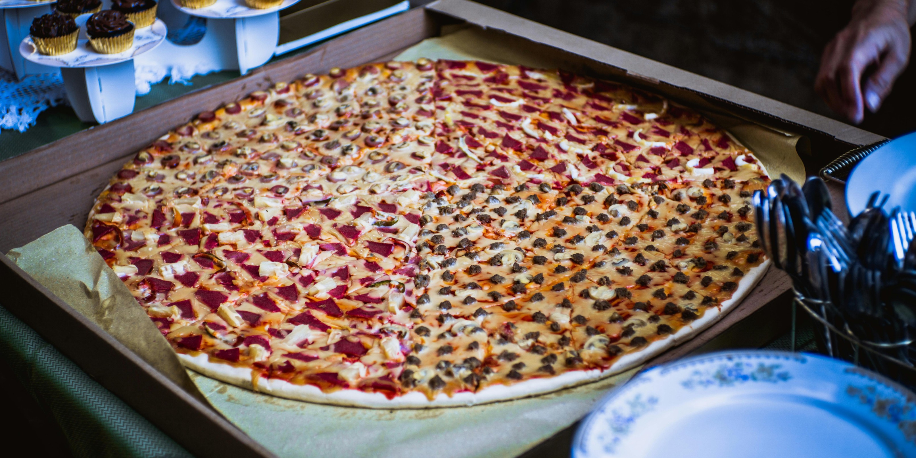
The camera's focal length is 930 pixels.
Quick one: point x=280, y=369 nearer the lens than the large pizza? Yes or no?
yes

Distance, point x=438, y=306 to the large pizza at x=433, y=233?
10.0 centimeters

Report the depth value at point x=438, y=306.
73.0 centimeters

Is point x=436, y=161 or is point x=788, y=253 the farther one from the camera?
point x=436, y=161

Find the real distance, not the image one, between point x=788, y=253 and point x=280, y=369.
36.7 centimeters

